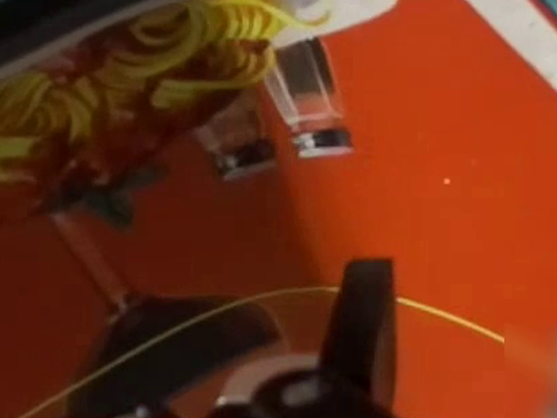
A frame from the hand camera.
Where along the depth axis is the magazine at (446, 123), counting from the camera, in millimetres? 188 mm
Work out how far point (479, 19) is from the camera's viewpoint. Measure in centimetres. 16.9 cm
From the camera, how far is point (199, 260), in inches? 8.9 in
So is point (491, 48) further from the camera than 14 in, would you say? no
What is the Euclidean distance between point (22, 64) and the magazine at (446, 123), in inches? 3.0 in
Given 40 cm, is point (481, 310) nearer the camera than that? yes
